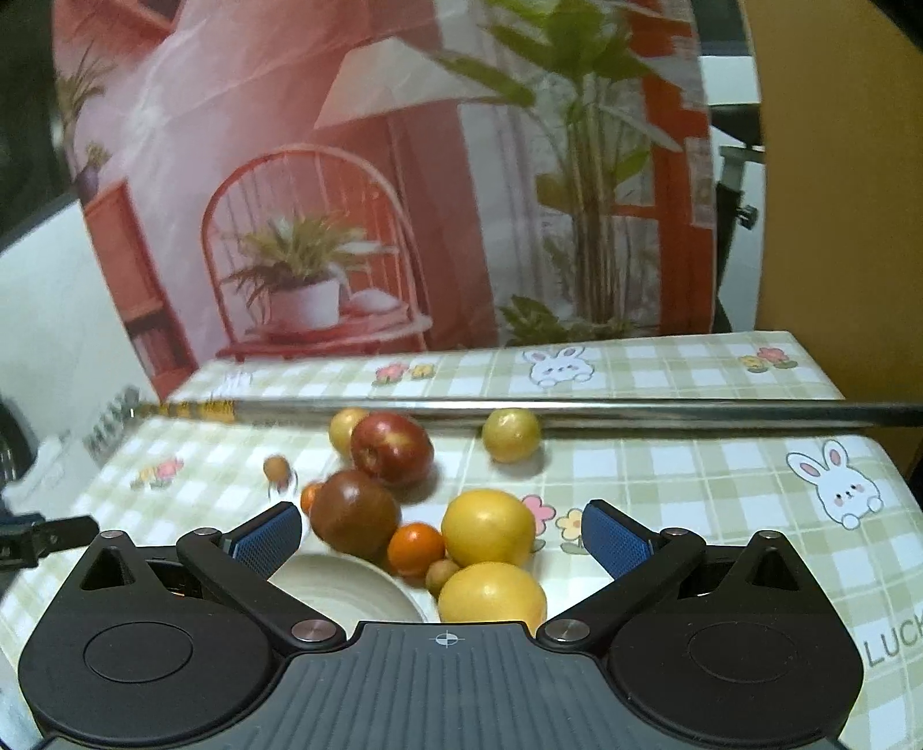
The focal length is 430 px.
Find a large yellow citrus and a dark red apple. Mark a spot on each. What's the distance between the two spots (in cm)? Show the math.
Large yellow citrus: pixel (485, 524), depth ≈ 26.3 cm
Dark red apple: pixel (389, 446), depth ≈ 34.2 cm
Gap across the image ≈ 8.1 cm
Depth gap = 34.2 − 26.3 = 7.9 cm
Distance = √(gap across the image² + depth gap²) = √(8.1² + 7.9²) = 11.3 cm
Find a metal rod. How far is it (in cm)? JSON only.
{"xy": [645, 415], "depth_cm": 35.4}
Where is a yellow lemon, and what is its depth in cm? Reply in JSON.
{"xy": [485, 592], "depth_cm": 22.0}
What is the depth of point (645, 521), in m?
0.289
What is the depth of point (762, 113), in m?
0.345
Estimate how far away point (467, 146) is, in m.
0.576
